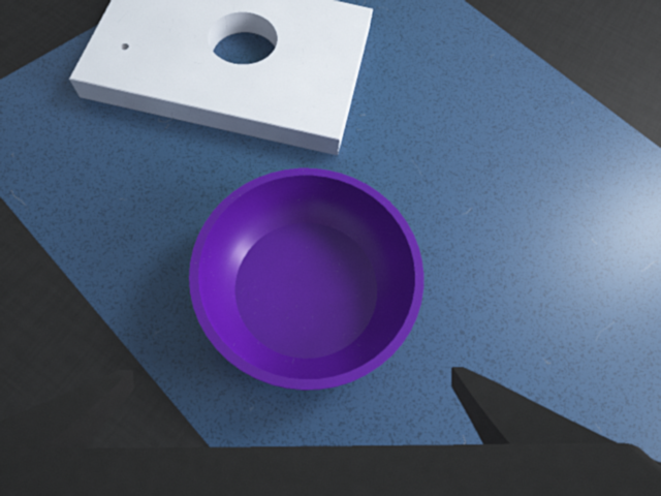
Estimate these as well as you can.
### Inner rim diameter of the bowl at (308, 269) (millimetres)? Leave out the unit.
95

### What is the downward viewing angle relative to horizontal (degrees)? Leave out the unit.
67

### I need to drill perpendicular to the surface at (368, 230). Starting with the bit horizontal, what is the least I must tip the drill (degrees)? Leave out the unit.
39

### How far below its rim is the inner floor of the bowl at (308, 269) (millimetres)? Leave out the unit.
25

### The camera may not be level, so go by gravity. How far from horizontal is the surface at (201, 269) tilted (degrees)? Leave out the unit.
78

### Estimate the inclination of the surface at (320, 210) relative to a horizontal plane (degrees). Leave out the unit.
48

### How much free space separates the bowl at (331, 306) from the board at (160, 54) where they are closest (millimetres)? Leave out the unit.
33

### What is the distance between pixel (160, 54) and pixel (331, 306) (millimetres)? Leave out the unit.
171

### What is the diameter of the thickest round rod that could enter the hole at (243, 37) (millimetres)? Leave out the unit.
40

